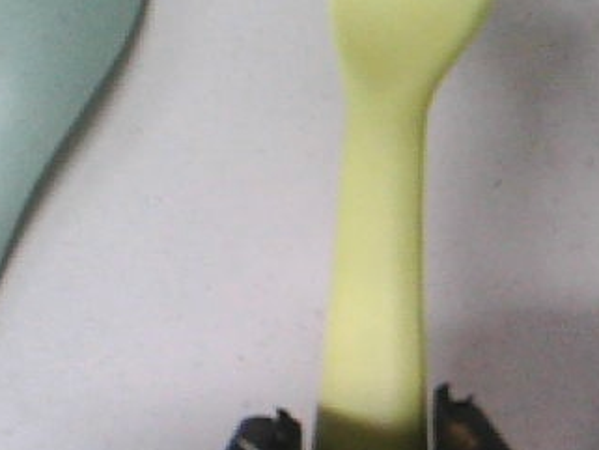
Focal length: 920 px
How far does the point at 157,120 lie from the point of view of this shot?
Answer:
18.6 cm
Distance of the fork located at 400,86 from the lens?
Answer:
12.5 cm
is the point at 0,421 nearer to camera compared to the point at 346,170
Answer:
no
How far back from the lens is the point at 161,351?
Answer:
18.0 cm
Need depth of the point at 476,6 from the camera.
Answer:
12.9 cm
Let me check the distance from the fork located at 400,86 to the point at 161,351.
Answer:
8.1 cm
distance the point at 403,331 and the point at 346,170
Answer:
2.4 cm
